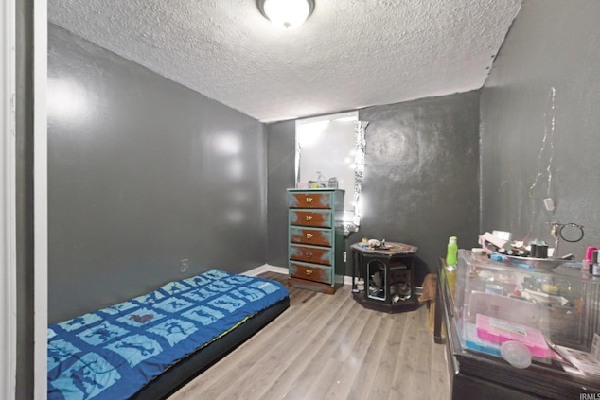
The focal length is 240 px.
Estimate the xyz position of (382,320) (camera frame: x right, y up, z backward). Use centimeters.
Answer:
(77, -112, -219)

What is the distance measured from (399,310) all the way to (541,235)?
1.50m

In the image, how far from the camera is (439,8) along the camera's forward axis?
1.43 m

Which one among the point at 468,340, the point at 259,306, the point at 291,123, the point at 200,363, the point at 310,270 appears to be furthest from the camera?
the point at 291,123

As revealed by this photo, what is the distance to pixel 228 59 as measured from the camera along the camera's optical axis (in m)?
2.02

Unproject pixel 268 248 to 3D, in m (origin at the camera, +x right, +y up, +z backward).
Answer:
(-0.50, -0.75, -3.68)

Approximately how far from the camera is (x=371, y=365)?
5.19 ft

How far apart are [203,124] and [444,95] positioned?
2.72 meters

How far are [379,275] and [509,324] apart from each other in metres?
2.04

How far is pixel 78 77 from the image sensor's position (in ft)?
5.72

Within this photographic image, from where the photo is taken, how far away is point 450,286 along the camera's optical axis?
125 centimetres

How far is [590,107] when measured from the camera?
0.83m

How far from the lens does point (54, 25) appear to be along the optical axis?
1.63 meters

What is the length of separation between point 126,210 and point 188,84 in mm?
1413

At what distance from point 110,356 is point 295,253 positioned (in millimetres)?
1945

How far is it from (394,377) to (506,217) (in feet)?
4.31

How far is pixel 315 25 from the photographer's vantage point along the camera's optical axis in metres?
1.59

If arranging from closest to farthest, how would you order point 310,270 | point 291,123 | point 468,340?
point 468,340 → point 310,270 → point 291,123

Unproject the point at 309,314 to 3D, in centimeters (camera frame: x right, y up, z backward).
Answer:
(10, -111, -229)

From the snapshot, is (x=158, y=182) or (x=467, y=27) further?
(x=158, y=182)

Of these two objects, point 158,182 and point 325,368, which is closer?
point 325,368

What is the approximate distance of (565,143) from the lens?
3.17 ft

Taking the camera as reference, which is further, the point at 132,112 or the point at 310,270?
the point at 310,270
